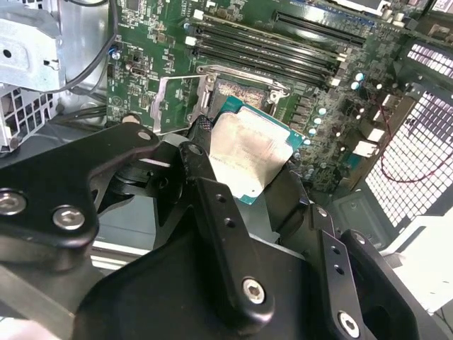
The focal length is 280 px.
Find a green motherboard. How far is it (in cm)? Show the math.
Location: (308, 63)
Edge pixels: (107, 96), (375, 96)
Size in the image = 375 - 107 = 268 px
Physical size ≈ 29.2 cm
Distance from the camera = focal length × physical size / size in the image = 280 × 29.2 / 268 = 30.5 cm
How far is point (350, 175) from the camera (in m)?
0.346
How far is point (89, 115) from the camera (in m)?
0.333
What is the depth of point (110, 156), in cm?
8.4
